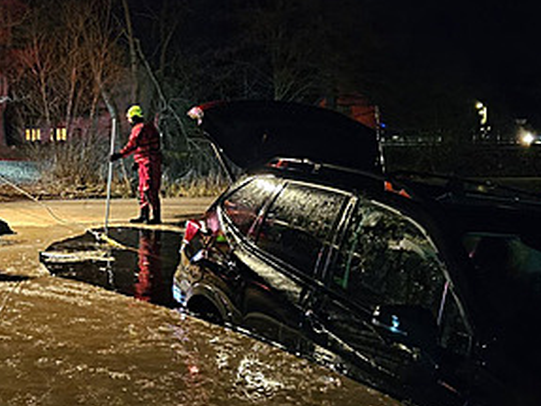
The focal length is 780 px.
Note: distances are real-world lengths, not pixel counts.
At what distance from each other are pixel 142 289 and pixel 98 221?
5.96 m

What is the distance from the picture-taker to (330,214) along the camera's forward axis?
4.22 m

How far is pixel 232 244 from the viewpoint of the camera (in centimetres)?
490

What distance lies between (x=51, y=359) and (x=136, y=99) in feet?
69.2

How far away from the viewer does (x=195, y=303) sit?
523 cm

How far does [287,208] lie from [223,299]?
710 millimetres

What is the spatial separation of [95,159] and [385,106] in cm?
1629

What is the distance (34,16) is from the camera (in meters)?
24.3

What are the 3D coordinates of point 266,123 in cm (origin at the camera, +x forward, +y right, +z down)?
(670, -4, -68)

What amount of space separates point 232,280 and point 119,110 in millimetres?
21634

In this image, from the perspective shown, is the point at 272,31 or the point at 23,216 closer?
the point at 23,216

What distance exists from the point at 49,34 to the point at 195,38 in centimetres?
559

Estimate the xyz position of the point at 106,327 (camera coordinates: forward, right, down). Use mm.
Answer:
(5592, -1191, 902)

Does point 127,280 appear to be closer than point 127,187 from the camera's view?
Yes

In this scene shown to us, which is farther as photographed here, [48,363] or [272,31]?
[272,31]

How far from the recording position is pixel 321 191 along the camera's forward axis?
14.4 ft

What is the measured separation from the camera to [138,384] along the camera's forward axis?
4375mm

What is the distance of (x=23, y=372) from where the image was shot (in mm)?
4495

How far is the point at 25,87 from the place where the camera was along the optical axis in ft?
87.9

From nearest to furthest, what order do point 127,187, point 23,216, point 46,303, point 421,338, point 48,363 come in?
point 421,338, point 48,363, point 46,303, point 23,216, point 127,187

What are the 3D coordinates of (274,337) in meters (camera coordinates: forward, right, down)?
(4.29, 0.02, 0.73)

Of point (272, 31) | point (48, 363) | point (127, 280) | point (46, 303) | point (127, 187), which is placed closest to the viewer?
point (48, 363)

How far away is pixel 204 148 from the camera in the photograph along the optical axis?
76.1 feet
